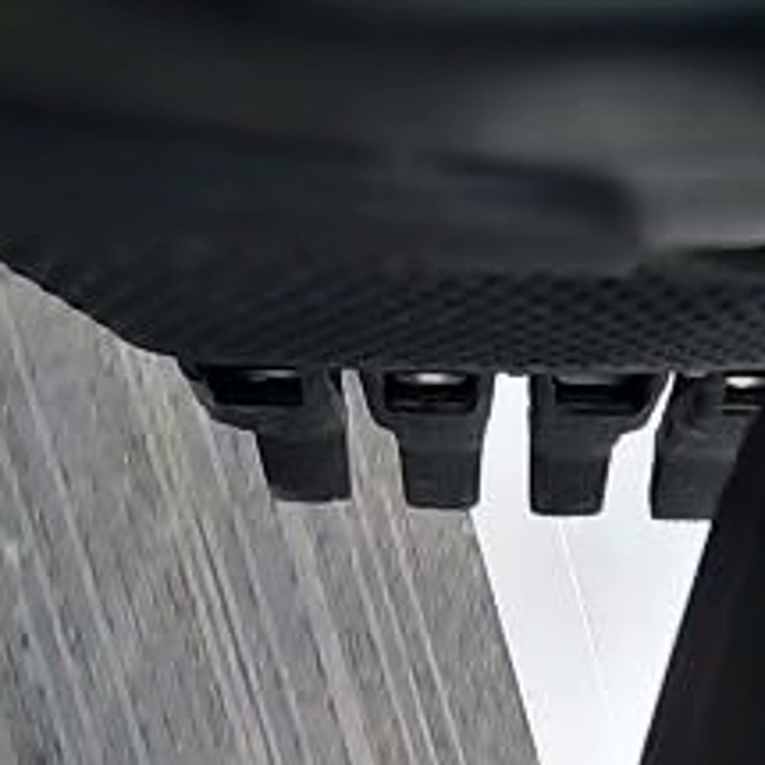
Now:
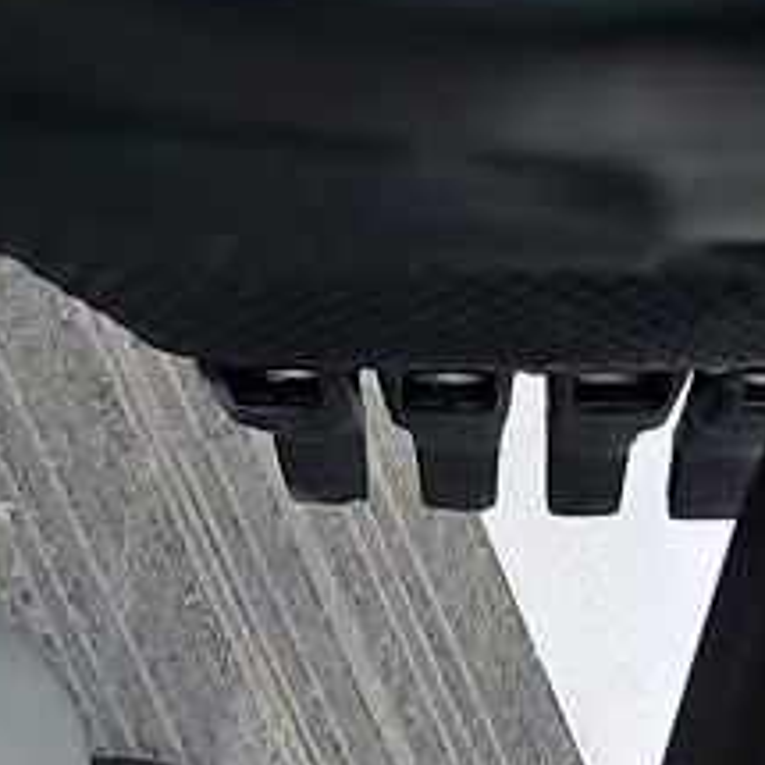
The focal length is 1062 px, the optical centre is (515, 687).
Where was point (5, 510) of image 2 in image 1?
[15, 552]
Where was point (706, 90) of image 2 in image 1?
on the gripper
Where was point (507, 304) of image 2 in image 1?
on the gripper
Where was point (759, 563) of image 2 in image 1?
on the gripper
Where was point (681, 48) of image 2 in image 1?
on the gripper
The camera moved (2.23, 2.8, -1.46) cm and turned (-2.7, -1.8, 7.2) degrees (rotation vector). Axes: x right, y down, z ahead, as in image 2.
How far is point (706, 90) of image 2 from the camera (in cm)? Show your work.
In image 1: it moves with the camera, so can't triangulate
Depth ≈ 4.2 cm
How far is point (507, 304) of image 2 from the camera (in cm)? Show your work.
In image 1: it moves with the camera, so can't triangulate
Depth ≈ 6.9 cm
